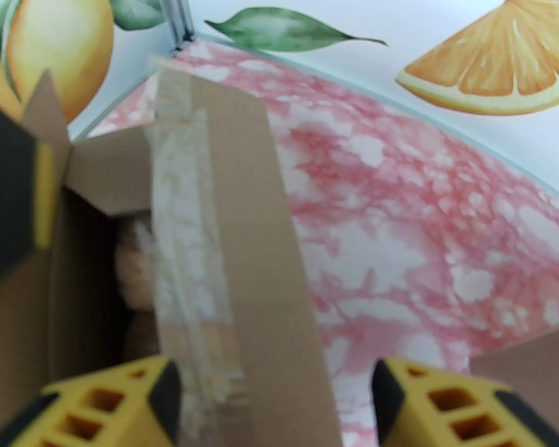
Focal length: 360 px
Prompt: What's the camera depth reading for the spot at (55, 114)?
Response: about 163 millimeters

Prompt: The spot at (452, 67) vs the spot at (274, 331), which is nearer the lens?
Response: the spot at (274, 331)

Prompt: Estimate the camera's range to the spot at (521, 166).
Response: about 386 millimeters

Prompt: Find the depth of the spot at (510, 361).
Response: about 203 millimeters

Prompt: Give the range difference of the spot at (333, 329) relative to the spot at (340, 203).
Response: about -59 millimeters

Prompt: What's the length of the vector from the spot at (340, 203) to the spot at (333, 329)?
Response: about 128 millimeters

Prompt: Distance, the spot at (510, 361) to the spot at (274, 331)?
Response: about 199 millimeters

